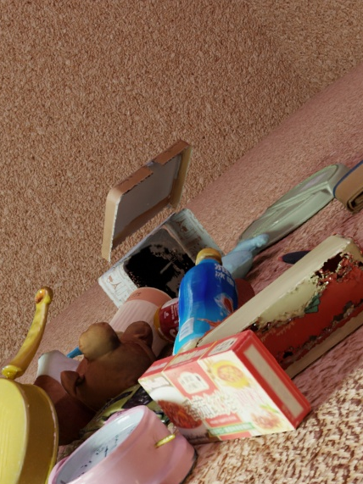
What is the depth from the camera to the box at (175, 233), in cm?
116.0
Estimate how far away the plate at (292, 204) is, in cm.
126.2
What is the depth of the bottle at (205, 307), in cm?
82.0
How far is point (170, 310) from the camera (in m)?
0.934
